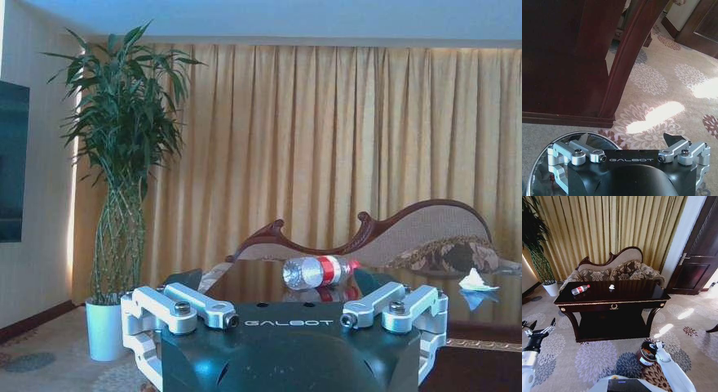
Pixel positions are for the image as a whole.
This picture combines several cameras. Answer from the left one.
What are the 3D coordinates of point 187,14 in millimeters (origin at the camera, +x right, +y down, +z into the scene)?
(-513, -1259, 2166)

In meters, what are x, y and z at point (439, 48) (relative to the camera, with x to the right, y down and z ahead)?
(1.456, -1.243, 2.609)

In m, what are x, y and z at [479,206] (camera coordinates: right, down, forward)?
(1.733, 0.048, 2.536)

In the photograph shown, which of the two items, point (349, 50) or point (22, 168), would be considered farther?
point (349, 50)

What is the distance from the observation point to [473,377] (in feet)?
1.650

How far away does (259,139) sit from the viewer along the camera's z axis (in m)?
2.659

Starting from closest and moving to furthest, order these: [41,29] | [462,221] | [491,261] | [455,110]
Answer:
[491,261] → [462,221] → [41,29] → [455,110]

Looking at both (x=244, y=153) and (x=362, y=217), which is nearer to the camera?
(x=362, y=217)

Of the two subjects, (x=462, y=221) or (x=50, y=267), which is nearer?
(x=462, y=221)

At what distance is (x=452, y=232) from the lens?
1954mm

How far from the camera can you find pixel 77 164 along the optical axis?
2.706 metres

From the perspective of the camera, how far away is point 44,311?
243.6cm

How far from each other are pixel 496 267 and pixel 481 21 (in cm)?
159.9

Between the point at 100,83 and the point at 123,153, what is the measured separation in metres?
0.452

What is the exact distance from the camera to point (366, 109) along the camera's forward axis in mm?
2574

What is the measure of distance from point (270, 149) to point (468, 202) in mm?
1627

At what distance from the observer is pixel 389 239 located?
2.021 meters

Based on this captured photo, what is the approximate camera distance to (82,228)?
270.0cm

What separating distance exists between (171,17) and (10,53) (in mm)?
1056

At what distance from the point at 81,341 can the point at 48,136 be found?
1.516 m

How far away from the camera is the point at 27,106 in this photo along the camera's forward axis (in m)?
1.931

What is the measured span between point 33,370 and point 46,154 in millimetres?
1478

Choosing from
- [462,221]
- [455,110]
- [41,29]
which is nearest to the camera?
[462,221]
